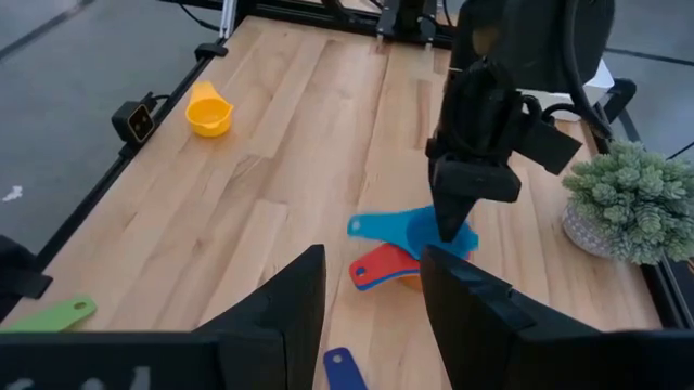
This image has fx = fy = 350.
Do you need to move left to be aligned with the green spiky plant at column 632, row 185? No.
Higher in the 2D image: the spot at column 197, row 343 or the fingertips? The fingertips.
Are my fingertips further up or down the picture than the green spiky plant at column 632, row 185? Down.
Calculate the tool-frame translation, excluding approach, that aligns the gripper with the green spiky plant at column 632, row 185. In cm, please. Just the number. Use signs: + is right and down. 31.2, 6.8
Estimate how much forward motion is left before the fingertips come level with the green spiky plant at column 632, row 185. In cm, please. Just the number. 27.2
